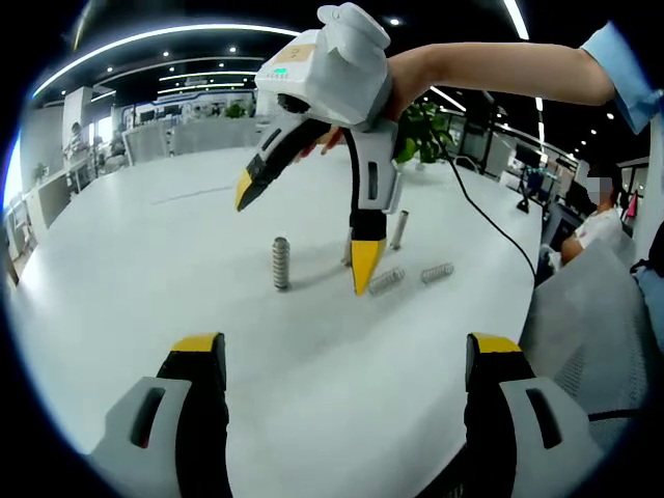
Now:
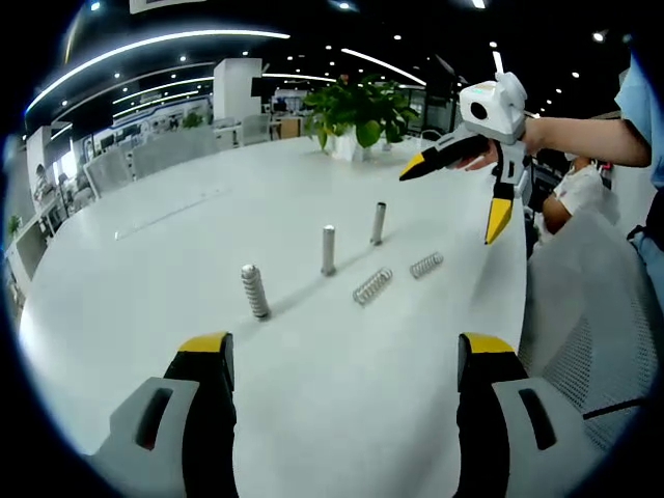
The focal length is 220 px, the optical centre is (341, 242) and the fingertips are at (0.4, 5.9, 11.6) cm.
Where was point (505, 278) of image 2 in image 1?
[509, 297]
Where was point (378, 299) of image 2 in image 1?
[388, 294]
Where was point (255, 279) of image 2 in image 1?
[285, 251]
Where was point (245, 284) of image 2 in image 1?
[274, 253]
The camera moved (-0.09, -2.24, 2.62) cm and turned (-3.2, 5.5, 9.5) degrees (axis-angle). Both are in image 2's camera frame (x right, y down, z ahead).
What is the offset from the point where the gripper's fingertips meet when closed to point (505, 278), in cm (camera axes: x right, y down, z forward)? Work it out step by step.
Match in image 1: (509, 297)
Lens distortion: too large to triangulate
Depth ≈ 24.0 cm
Right of the camera ≈ 22.8 cm
Down from the camera ≈ 5.0 cm
Offset = (right, down, depth) - fingertips = (22.8, 5.0, 24.0) - (0.4, 5.9, 11.6) = (22.4, -0.9, 12.4) cm
Would closing now pinch that exact spot? no
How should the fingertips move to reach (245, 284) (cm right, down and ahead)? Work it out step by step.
Match in image 1: (274, 253)
Lens distortion: too large to triangulate
Depth ≈ 16.0 cm
Right of the camera ≈ -7.6 cm
Down from the camera ≈ 3.3 cm
Offset = (right, down, depth) - fingertips = (-7.6, 3.3, 16.0) - (0.4, 5.9, 11.6) = (-8.0, -2.6, 4.4) cm
Would closing now pinch that exact spot? no
